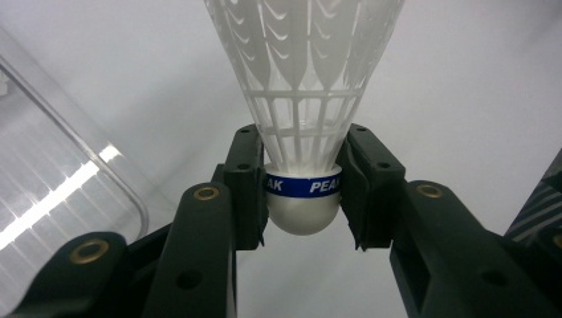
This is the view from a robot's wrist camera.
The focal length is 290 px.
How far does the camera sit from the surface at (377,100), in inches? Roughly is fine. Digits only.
8
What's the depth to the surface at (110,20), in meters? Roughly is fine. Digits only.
0.19
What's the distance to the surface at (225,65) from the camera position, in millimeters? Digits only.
192
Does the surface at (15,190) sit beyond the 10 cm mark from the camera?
Yes.
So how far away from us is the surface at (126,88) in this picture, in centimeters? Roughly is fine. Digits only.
18
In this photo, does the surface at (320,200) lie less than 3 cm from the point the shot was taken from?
No.
